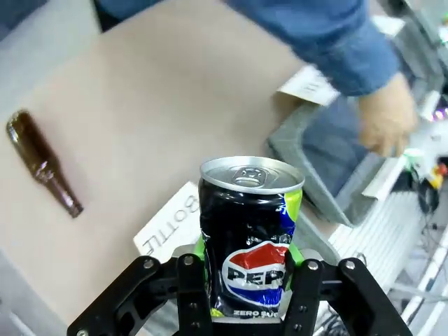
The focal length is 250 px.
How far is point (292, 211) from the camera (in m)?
0.114
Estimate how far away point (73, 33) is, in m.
1.125
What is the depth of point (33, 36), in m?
1.045
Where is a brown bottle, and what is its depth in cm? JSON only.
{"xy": [31, 146], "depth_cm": 30.5}
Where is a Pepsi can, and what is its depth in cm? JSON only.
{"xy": [249, 194], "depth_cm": 10.8}
